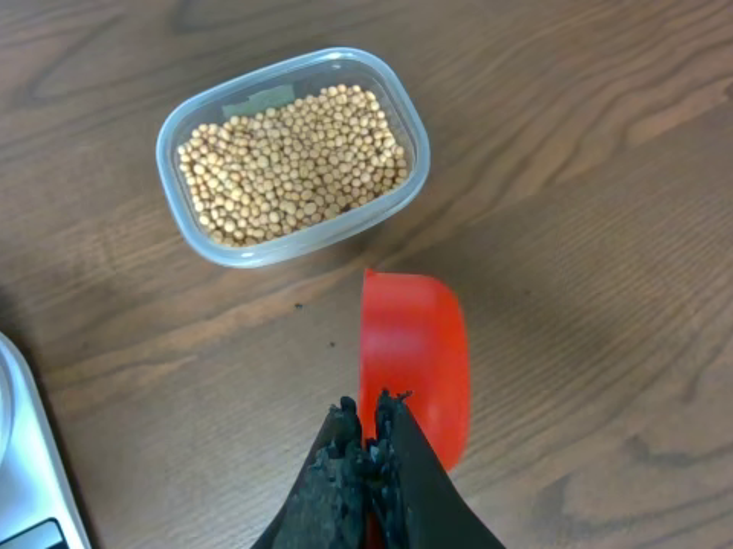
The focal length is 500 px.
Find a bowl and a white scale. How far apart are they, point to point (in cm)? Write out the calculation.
Bowl: at (293, 78), depth ≈ 32.2 cm
White scale: at (2, 504), depth ≈ 29.3 cm
Gap in the image plane ≈ 31.5 cm
Depth gap = 32.2 - 29.3 = 2.9 cm
Straight-line distance = sqrt(gap in the image plane^2 + depth gap^2) = sqrt(31.5^2 + 2.9^2) = 31.6 cm
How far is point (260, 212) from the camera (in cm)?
31.3
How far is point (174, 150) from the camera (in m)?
0.306
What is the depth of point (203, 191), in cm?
31.5
